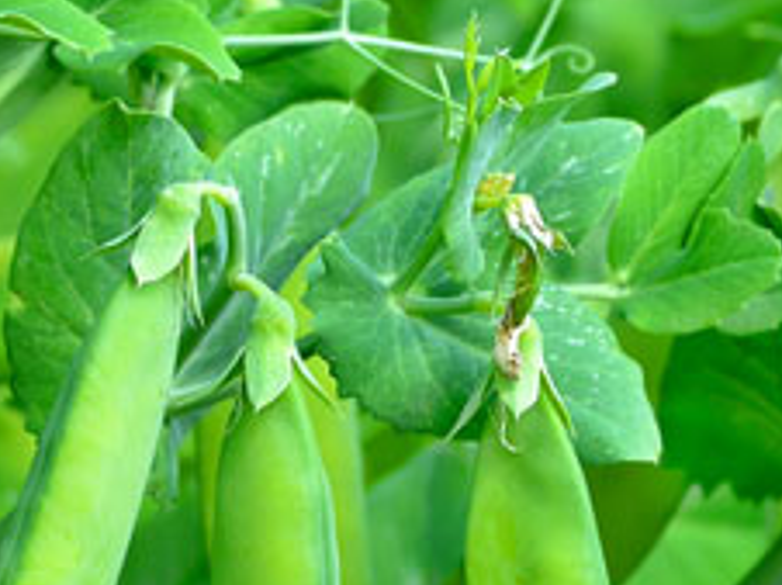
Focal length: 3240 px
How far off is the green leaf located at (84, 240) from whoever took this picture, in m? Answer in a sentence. The distance between the lens and the green leaf located at (84, 240) is 0.381 m.
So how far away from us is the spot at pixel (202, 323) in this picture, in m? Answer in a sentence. Seen from the camera, the spot at pixel (202, 323) lies at a depth of 0.371 m.
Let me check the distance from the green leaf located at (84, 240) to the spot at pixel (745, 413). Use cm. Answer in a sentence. Going straight from the green leaf located at (84, 240) to the spot at pixel (745, 413) covers 10.6 cm.
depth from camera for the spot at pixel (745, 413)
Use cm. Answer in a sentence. From where the picture was taken, the spot at pixel (745, 413) is about 44.2 cm away.
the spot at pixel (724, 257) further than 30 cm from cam yes
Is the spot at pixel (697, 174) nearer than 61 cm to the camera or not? yes
